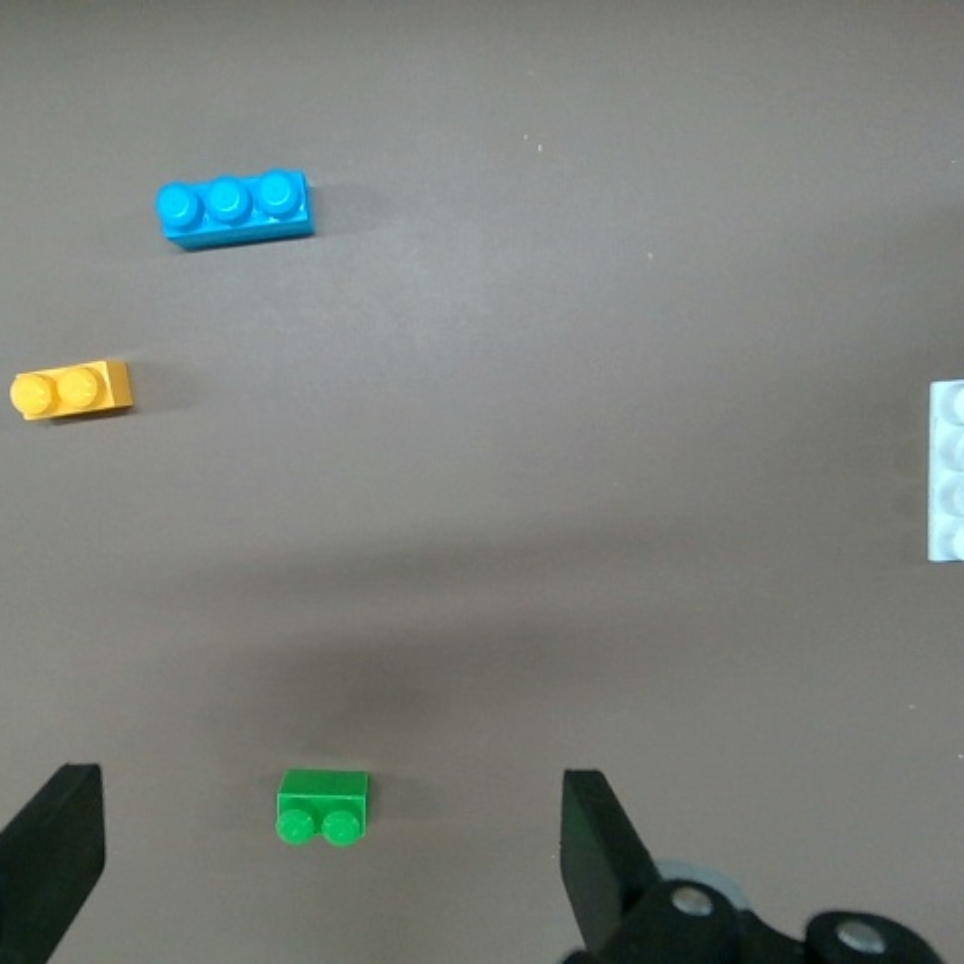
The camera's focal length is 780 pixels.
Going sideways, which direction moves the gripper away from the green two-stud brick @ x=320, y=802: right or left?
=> right
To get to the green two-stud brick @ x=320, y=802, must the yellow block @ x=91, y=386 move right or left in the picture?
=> right
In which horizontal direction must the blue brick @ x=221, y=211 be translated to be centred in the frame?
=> right
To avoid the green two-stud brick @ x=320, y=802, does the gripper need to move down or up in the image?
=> up
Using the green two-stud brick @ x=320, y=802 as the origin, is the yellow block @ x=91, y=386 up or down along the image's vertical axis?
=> up
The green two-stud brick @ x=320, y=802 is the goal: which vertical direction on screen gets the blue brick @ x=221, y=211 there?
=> down
